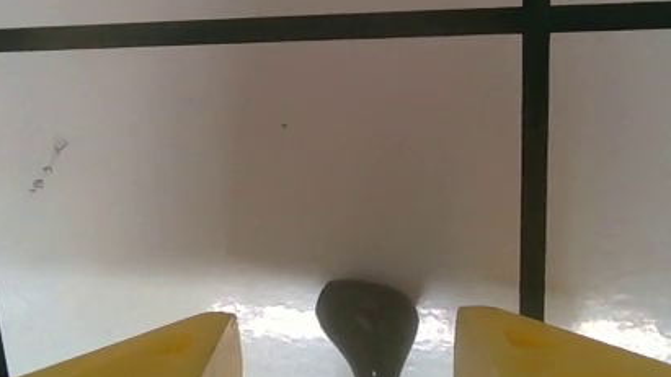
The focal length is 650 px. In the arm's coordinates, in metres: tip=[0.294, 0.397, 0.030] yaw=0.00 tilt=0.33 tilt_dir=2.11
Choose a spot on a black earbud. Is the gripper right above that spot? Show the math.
Black earbud: pixel (366, 348)
Where the gripper would land: (358, 304)
Gap right in the picture: about 0.001 m
Gap up in the picture: about -0.006 m
Picture right, in the arm's axes = (cos(yaw), sin(yaw)) = (cos(0.00), sin(0.00)) = (1.000, 0.000)
Picture up, in the arm's axes = (-sin(yaw), cos(yaw)) = (0.000, 1.000)
Move = gap right * picture right + gap up * picture up = 0.001 * (1.000, 0.000) + (-0.006) * (0.000, 1.000) = (0.001, -0.006) m
Target = tip + move = (0.294, 0.397) + (0.001, -0.006) = (0.295, 0.391) m
Length of the move = sqrt(0.001^2 + (-0.006)^2) = 0.006 m
Lined up (within 0.02 m)? 0.006 < 0.02, so yes
